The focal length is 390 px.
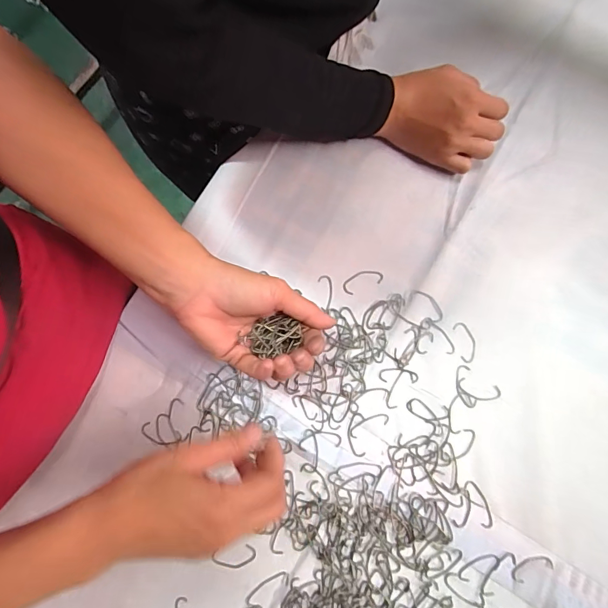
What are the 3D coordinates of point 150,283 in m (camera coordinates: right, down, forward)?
(-0.109, -0.015, 0.280)

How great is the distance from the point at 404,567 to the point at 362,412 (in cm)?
13.5

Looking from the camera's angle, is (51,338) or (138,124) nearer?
(51,338)

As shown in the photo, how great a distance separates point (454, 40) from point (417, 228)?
0.755 feet

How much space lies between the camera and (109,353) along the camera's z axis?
36.7 centimetres

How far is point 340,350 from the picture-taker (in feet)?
1.210

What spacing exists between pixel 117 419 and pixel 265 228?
22.6 cm

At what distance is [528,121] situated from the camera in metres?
0.408

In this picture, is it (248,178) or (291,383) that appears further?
(248,178)

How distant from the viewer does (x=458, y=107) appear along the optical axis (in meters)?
0.356

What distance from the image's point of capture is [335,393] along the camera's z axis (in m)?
0.361

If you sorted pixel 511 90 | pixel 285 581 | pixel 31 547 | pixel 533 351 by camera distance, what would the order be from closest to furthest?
pixel 31 547 → pixel 285 581 → pixel 533 351 → pixel 511 90

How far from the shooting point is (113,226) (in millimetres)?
268

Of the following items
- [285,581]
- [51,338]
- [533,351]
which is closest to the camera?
[51,338]

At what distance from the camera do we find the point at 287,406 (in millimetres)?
359

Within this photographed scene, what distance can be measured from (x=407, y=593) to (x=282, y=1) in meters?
0.469

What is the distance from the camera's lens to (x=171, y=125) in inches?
14.46

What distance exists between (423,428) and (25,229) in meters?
0.379

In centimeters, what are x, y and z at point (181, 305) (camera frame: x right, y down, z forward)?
(-8.8, 0.1, 28.2)

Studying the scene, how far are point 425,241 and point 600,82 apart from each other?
273mm

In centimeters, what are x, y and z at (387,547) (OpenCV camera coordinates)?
(7.3, 21.1, 34.0)

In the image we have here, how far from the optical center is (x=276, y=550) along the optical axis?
340 mm

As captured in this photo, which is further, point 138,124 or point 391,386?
point 138,124
